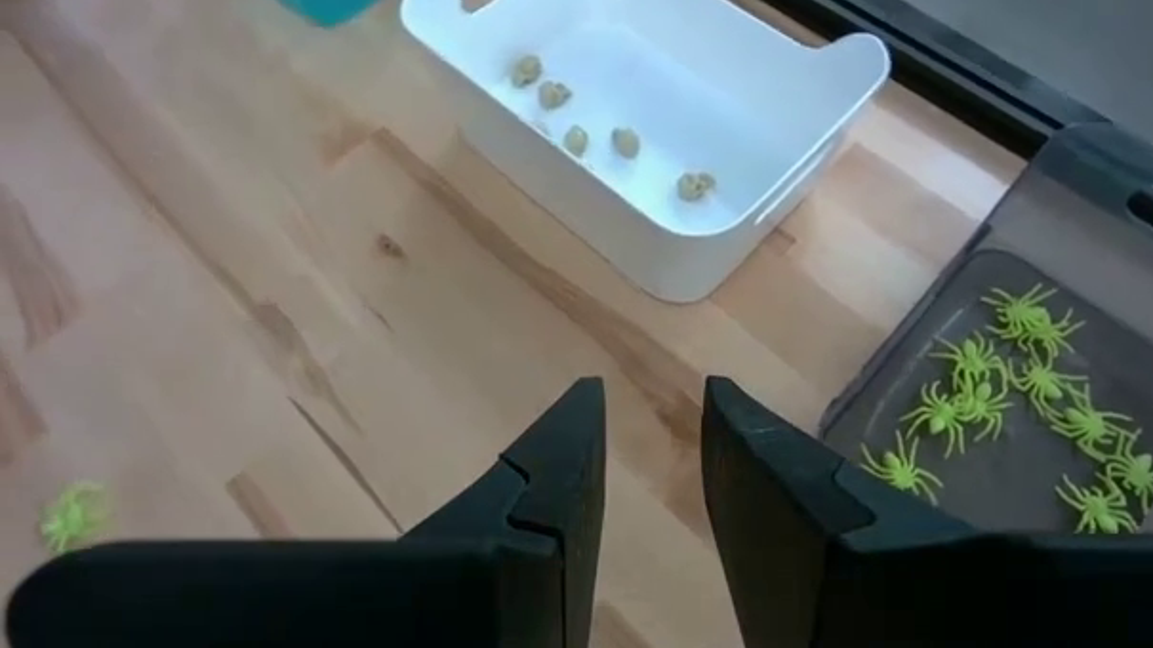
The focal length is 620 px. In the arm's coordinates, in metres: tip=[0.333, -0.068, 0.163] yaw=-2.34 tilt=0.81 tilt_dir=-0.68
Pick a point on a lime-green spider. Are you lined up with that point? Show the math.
Lime-green spider: at (1098, 502)
Spot straight below the gripper: (665, 526)
Error right in the image ≈ 0.180 m
Error up in the image ≈ 0.008 m
Image right, in the arm's axes = (cos(yaw), sin(yaw)) = (cos(-2.34), sin(-2.34)) = (-0.696, -0.718)
Image up, in the arm's axes = (-sin(yaw), cos(yaw)) = (0.718, -0.696)
Move = error right × image right + error up × image up = 0.180 × (-0.696, -0.718) + 0.008 × (0.718, -0.696) = (-0.120, -0.135) m
New position = tip + move = (0.333, -0.068) + (-0.120, -0.135) = (0.213, -0.203) m
Length of the move = √((-0.120)² + (-0.135)²) = 0.181 m
Lined up (within 0.02 m)? 0.181 ≥ 0.02, so no
